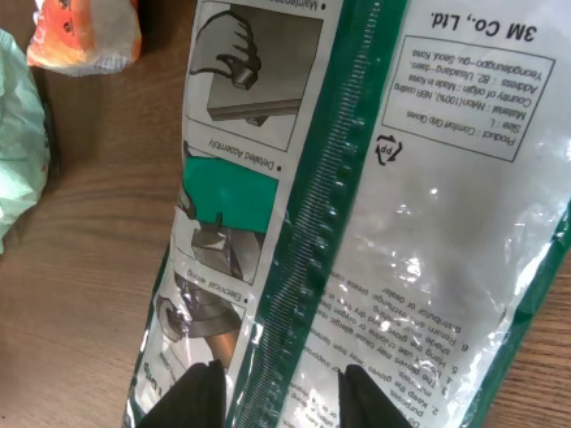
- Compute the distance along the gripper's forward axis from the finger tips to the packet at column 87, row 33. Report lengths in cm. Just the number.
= 10
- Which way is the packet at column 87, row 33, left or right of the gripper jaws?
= left
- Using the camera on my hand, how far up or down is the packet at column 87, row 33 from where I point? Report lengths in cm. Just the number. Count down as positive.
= -7
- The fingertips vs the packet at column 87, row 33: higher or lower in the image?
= lower
